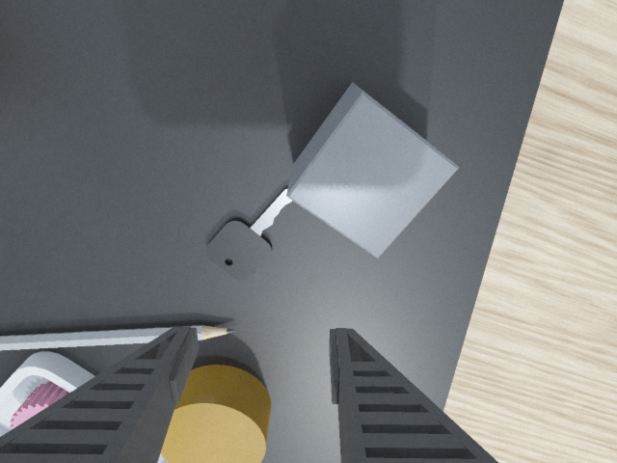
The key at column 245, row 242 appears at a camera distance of eight inches.
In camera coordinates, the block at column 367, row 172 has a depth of five inches.
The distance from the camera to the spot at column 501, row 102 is seven inches.
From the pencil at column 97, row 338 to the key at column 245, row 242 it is four inches.
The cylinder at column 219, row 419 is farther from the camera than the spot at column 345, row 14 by two inches.
